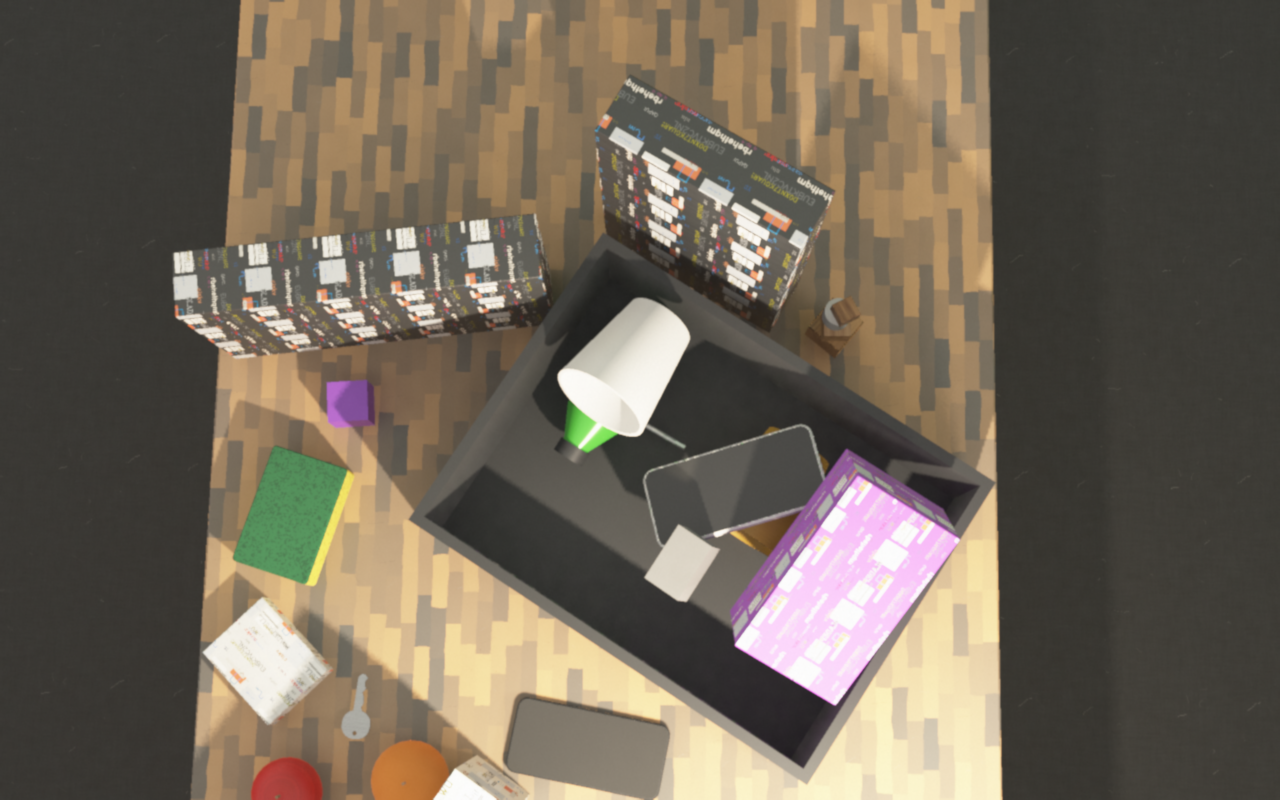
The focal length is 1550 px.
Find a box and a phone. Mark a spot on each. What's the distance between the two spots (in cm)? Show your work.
Box: pixel (268, 661), depth ≈ 138.8 cm
Phone: pixel (588, 748), depth ≈ 139.4 cm
Difference in the image plane ≈ 29.7 cm
Depth difference = 139.4 - 138.8 = 0.6 cm
Straight-line distance = √(difference in the image plane² + depth difference²) = √(29.7² + 0.6²) = 29.7 cm
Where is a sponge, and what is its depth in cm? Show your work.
Pixel: (293, 516)
Edge pixels: (272, 573), (314, 458)
Apparent size = √((314 - 272)² + (573 - 458)²) = 122 px
Actual size ≈ 11.0 cm
Distance = focal length · actual size / apparent size = 1550 · 11.0 / 122 = 139.8 cm
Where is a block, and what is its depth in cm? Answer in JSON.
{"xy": [845, 311], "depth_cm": 135.9}
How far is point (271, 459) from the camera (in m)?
1.406
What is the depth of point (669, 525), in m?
1.348
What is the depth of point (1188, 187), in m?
2.388
